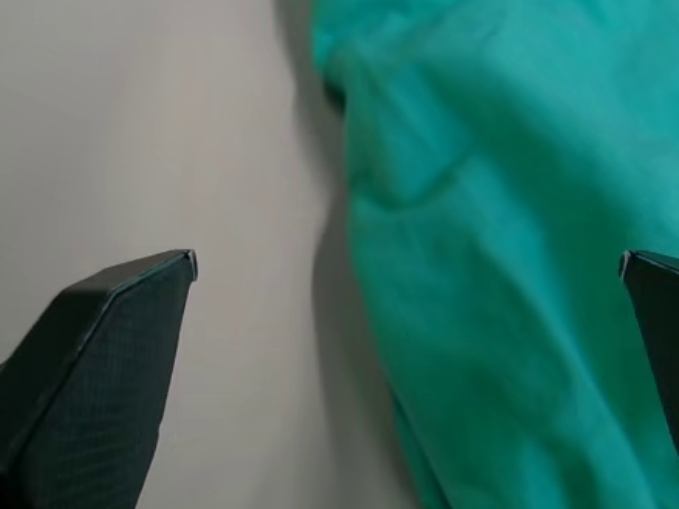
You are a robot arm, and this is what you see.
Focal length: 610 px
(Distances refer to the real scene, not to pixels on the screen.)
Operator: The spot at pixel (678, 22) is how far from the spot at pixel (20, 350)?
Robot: 314 millimeters
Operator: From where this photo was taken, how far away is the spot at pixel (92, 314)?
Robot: 72 millimeters
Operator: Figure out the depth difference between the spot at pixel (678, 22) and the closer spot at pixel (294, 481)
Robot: 143 millimeters
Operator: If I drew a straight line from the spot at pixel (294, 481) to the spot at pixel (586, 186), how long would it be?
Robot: 101 millimeters
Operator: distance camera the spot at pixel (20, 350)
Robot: 69 millimeters
